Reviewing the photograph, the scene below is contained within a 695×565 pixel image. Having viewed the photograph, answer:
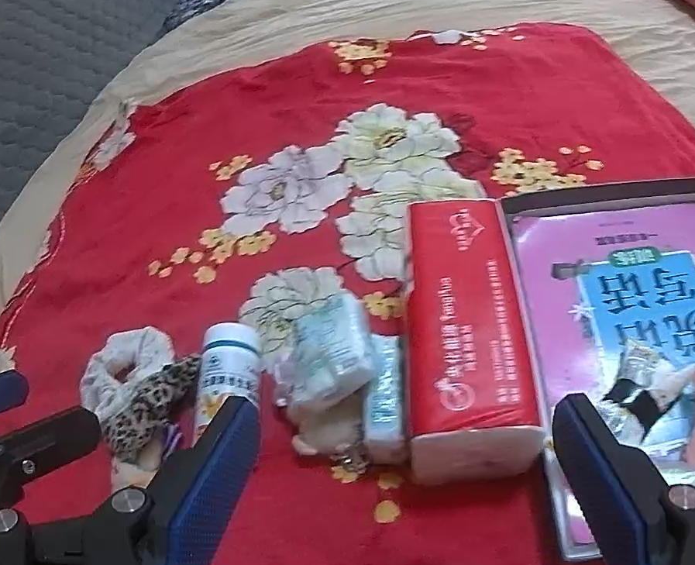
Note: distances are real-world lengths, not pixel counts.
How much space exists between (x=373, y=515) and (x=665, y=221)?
357 mm

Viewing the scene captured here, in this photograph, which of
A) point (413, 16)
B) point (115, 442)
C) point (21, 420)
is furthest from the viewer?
point (413, 16)

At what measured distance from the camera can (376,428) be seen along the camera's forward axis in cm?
27.6

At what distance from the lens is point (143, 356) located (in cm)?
40.0

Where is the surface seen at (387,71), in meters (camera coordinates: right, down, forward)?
(0.052, -0.308, 0.648)

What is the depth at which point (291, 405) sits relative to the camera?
33.4 centimetres

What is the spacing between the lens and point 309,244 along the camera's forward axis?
459mm

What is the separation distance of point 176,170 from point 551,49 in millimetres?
576

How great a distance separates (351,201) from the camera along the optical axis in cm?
49.3

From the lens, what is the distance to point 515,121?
518 millimetres

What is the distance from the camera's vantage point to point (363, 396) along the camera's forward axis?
0.294 metres

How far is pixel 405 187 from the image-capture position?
48.7cm

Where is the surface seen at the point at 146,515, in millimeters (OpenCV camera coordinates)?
(-40, 44, 78)

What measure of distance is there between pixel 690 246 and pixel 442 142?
11.58 inches

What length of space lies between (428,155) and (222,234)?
0.244m

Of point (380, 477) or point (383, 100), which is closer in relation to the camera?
point (380, 477)

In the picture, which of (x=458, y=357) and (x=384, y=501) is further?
(x=384, y=501)

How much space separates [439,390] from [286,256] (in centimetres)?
25.1

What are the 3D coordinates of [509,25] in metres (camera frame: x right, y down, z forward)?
(0.272, -0.453, 0.712)

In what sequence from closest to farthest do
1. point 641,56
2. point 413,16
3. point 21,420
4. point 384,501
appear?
1. point 384,501
2. point 21,420
3. point 641,56
4. point 413,16

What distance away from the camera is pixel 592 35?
1.986 feet

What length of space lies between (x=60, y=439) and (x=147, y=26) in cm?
142.8

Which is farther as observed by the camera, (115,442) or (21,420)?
(21,420)
